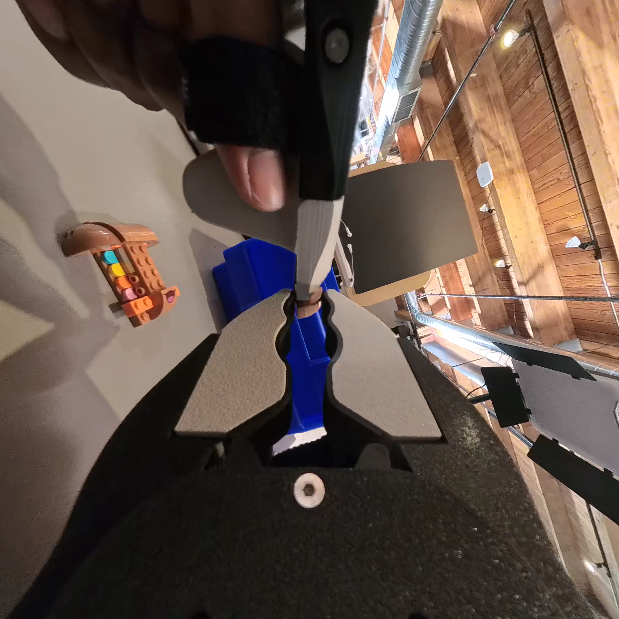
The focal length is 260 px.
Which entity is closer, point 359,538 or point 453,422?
point 359,538

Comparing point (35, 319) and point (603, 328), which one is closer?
point (35, 319)

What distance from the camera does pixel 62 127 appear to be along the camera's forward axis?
0.523ft

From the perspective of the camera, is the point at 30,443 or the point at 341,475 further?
the point at 30,443

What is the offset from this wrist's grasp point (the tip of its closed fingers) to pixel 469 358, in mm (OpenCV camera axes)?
(2828, 879, 4453)

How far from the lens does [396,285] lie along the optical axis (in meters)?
0.679

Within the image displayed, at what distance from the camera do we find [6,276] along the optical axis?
10.9 centimetres

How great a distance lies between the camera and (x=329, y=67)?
0.064 meters

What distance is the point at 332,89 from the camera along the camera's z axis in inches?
2.62

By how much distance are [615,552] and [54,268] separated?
233.12 inches

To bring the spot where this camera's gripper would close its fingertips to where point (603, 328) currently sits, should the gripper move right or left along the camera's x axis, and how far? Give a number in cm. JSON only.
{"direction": "right", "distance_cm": 309.3}

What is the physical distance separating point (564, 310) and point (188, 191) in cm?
430.4

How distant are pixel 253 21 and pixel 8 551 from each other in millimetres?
175

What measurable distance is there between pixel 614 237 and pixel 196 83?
3.065m

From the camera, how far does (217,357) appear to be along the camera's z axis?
8.5 cm

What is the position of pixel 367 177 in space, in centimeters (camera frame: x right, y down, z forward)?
(14.8, -33.6, 66.3)

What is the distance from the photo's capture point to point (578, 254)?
2.753 metres

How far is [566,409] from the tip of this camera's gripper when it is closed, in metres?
0.743

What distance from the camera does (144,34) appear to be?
77 millimetres

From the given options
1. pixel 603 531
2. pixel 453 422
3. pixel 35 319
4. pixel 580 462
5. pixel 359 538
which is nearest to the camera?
pixel 359 538

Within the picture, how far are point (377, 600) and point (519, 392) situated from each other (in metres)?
0.892

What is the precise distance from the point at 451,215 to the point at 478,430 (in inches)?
32.54

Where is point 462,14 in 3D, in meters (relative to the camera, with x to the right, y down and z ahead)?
(1.779, -3.429, 3.014)

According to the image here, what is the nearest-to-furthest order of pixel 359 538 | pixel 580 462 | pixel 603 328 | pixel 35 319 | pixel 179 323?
1. pixel 359 538
2. pixel 35 319
3. pixel 179 323
4. pixel 580 462
5. pixel 603 328

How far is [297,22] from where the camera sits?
0.065m

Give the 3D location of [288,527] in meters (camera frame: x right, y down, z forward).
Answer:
(-0.004, 0.038, 0.045)

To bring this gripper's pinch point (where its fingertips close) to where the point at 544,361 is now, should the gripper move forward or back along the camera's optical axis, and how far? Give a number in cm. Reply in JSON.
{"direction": "forward", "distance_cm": 42.6}
